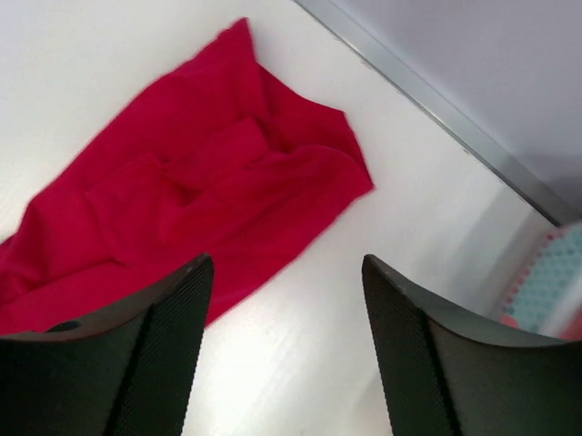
My fingers vs the red cloth at <221, 163>: how far apart, left to right? In millimeters, please.
Answer: Left: 57 millimetres.
What advance is still needed to bring the fingertips level with the red cloth at <221, 163>? In millimeters, please.
Answer: 143 millimetres.
